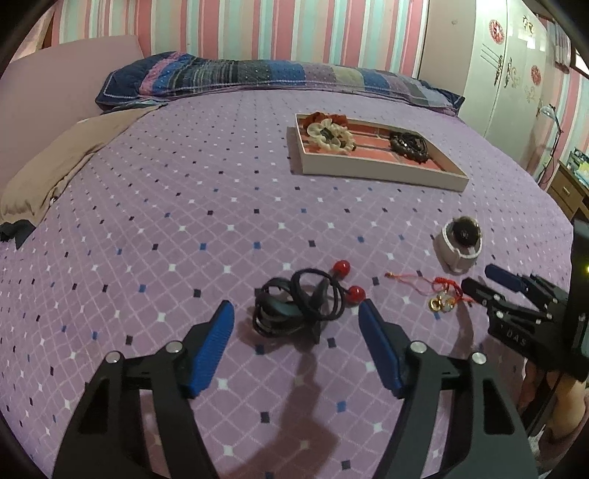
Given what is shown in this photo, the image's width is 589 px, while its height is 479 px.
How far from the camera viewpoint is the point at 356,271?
20.5 cm

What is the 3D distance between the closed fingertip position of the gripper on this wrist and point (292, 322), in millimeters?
18

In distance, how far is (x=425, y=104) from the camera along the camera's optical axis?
103.9 centimetres

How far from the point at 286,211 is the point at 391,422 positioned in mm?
233

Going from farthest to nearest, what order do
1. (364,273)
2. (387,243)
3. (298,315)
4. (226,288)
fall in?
1. (387,243)
2. (364,273)
3. (226,288)
4. (298,315)

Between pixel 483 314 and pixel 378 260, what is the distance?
0.460 ft

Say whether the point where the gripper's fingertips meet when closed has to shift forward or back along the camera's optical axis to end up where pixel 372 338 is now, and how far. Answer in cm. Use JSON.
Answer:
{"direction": "back", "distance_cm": 4.8}

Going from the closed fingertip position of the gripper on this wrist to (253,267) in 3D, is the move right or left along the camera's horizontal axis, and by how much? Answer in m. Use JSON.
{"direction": "left", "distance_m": 0.037}

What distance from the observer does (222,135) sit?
1.417ft

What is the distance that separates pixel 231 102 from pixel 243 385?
0.823 m

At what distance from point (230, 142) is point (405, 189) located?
0.334 metres

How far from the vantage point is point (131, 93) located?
74.2 centimetres

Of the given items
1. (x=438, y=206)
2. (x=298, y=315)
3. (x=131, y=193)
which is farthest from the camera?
(x=438, y=206)

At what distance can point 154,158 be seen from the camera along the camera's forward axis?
0.353 m

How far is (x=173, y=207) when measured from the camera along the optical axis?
0.814 feet

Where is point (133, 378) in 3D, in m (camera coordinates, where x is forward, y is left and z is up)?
(0.049, 0.052, -0.044)

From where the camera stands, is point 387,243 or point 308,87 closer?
point 387,243

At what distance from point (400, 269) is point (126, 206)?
351mm

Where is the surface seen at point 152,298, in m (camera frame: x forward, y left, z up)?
(0.163, 0.122, -0.049)

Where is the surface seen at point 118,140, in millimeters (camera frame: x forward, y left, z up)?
(446, 494, 283)

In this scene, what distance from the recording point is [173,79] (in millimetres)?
784

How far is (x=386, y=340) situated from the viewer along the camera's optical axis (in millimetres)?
72

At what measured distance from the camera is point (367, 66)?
52.45 inches

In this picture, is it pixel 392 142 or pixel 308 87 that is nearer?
pixel 392 142

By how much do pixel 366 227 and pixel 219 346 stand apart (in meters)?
0.209

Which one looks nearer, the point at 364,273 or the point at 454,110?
the point at 364,273

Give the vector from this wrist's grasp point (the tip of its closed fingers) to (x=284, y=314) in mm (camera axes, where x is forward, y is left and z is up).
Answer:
(5, 6, -10)
